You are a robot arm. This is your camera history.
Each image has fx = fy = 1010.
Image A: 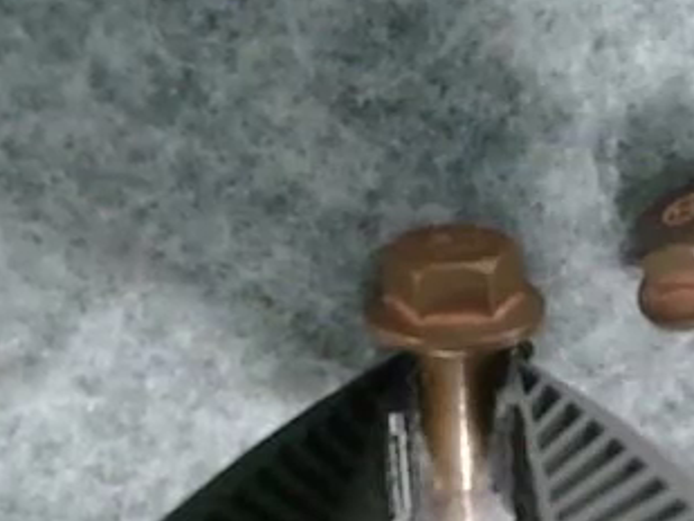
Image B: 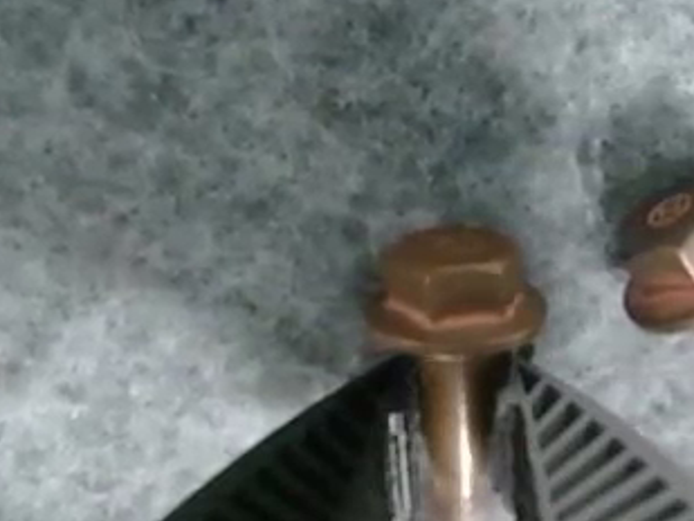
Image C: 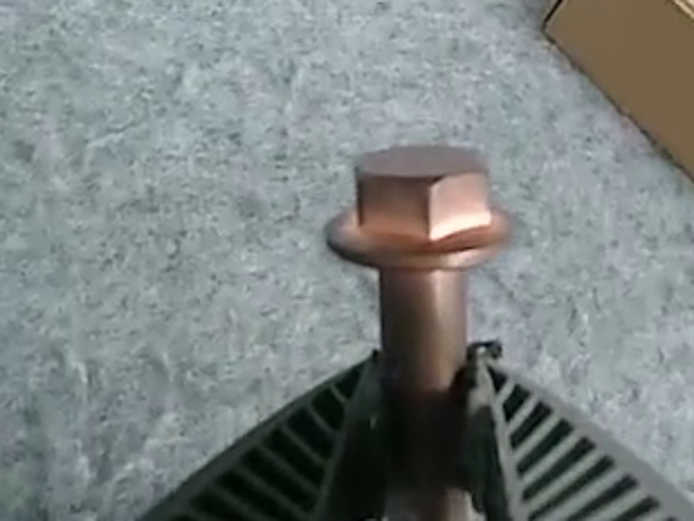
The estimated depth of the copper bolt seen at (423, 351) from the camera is 5 inches.
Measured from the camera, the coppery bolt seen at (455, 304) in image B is 4 inches away.
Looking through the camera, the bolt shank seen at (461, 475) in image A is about 5 inches away.
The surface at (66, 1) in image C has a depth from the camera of 11 inches.
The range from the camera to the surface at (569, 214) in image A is 4 inches.
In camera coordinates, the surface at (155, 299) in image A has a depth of 5 inches.
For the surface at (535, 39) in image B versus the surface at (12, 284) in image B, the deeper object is the surface at (12, 284) in image B.
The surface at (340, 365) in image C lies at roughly 10 inches from the camera.
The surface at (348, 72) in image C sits 11 inches from the camera.
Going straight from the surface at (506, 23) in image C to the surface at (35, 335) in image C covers 7 inches.
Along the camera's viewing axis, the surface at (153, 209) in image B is 4 inches out.
